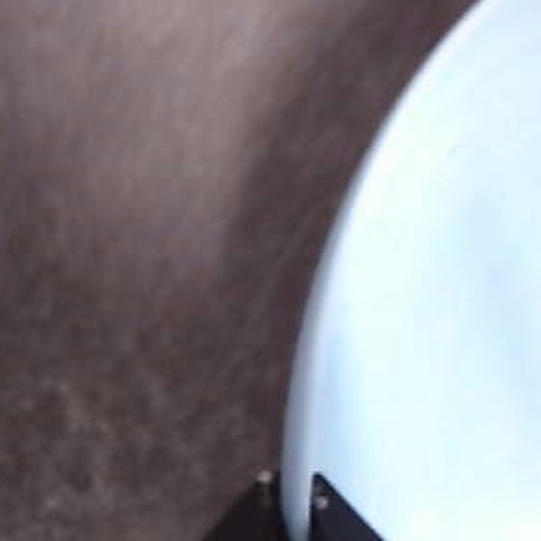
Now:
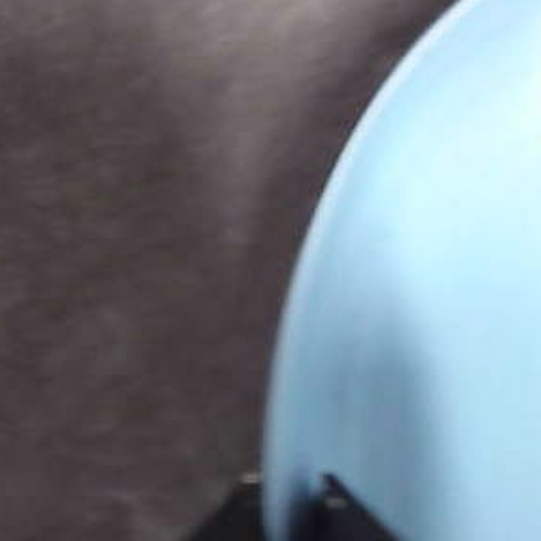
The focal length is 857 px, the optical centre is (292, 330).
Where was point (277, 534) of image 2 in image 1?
moved
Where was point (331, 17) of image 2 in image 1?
out of view
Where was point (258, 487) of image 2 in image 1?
on the gripper
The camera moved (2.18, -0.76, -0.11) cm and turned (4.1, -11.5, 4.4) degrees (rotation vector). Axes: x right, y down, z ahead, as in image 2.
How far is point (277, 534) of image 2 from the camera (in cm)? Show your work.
Same point in image 1: it moved, so can't triangulate
Depth by eye: about 12.8 cm
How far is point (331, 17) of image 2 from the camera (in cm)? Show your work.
Same point in image 1: out of view, so can't triangulate
Depth by eye: about 18.1 cm
